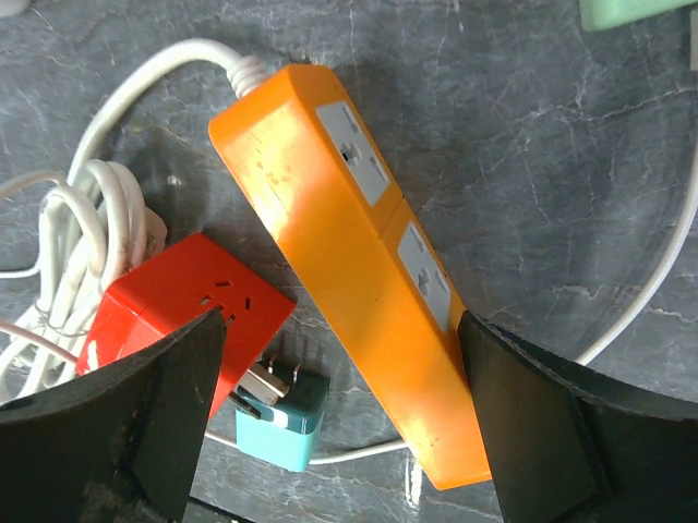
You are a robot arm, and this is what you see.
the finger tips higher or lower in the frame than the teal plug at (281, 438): higher
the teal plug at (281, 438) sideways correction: left 1 inch
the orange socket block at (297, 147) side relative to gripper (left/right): left
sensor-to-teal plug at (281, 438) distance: 8 inches
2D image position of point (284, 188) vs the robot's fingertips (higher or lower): higher
